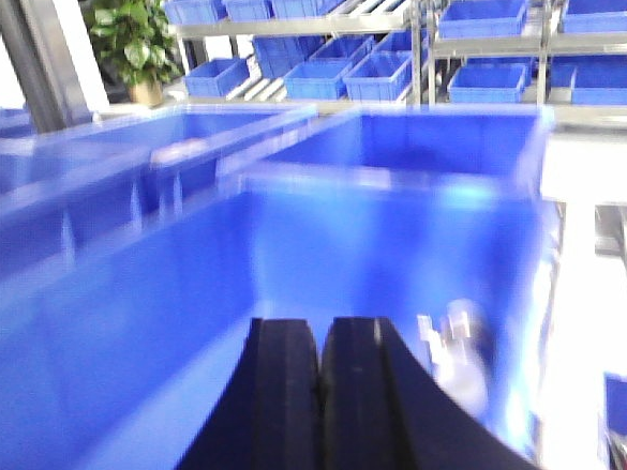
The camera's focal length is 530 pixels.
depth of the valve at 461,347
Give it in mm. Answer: 494 mm
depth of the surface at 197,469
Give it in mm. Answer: 76 mm
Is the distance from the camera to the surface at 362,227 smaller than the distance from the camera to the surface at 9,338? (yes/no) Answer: no
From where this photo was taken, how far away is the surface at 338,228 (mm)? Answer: 560 mm
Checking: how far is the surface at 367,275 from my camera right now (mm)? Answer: 569 mm
